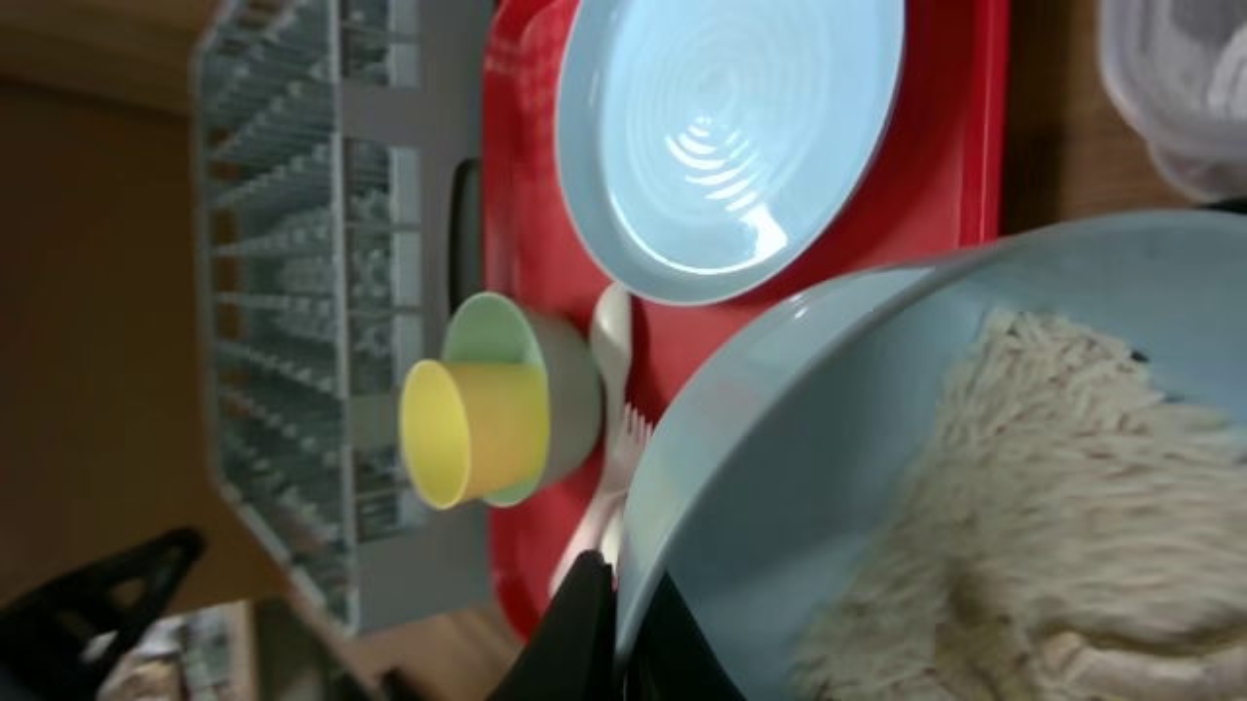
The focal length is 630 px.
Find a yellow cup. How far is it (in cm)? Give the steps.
Location: (474, 411)
Edges: (475, 363), (475, 497)
Apparent size = 497 - 363 = 134 px
Physical size ≈ 6.5 cm
Depth = focal length × physical size / apparent size = 630 × 6.5 / 134 = 30.6 cm
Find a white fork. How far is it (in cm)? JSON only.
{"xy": [591, 526], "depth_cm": 34.7}
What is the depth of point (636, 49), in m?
0.310
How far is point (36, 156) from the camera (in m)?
0.736
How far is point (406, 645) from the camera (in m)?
0.594
